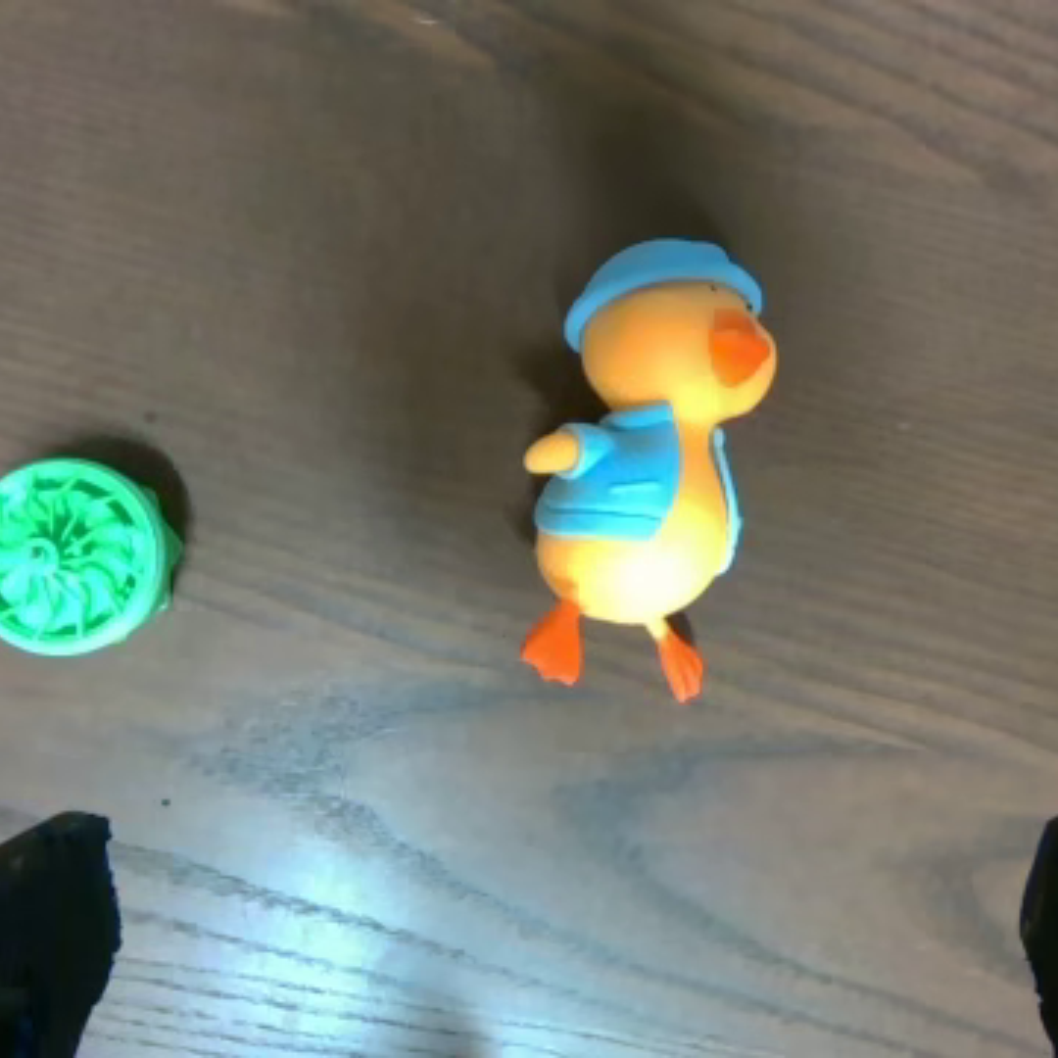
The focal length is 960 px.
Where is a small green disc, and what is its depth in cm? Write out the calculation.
Position in the image: (69, 542)
Opposite edges: (18, 472), (113, 641)
Size in pixels = sqrt((113 - 18)^2 + (641 - 472)^2) = 194 px
Actual size: about 5.1 cm
Depth = focal length * actual size / size in pixels = 960 * 5.1 / 194 = 25.2 cm
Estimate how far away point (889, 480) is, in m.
0.299
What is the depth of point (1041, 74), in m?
0.311
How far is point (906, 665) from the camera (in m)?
0.296
